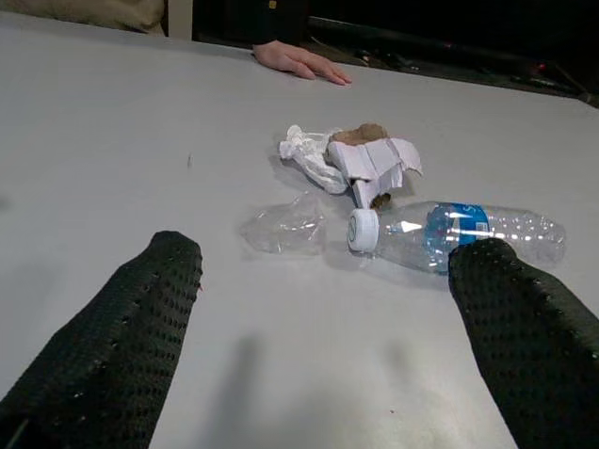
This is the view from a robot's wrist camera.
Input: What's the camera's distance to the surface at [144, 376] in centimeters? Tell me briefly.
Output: The camera is 6.8cm from the surface at [144, 376].
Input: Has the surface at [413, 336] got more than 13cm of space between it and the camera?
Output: Yes.
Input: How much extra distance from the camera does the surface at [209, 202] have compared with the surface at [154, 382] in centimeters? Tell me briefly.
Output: Just about 21.9cm.
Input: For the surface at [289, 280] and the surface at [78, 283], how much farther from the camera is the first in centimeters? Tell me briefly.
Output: The surface at [289, 280] is 3.4cm farther back.
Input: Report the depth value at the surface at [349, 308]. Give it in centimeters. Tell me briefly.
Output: Estimated at 23.6cm.
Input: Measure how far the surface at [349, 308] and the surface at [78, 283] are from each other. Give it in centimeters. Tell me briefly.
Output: About 15.6cm, straight-line.
